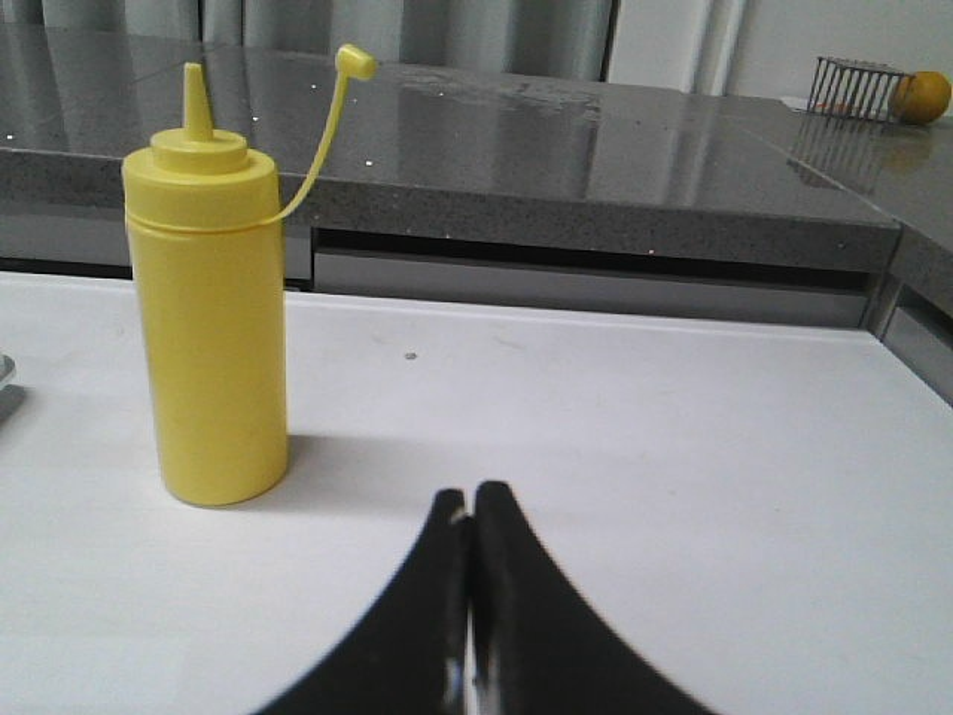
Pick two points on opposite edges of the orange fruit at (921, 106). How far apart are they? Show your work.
True span ≈ 7.0 cm
Endpoints: (921, 72), (921, 125)
Span in pixels = 125 - 72 = 53 px
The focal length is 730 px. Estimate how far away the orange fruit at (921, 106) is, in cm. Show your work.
Depth = focal length × true span / span in pixels = 730 × 7.0 / 53 = 96.4 cm
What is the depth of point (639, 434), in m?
0.454
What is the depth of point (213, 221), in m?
0.298
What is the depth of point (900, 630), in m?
0.334
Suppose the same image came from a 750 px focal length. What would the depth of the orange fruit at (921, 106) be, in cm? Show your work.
Depth = focal length × true span / span in pixels = 750 × 7.0 / 53 = 99.1 cm
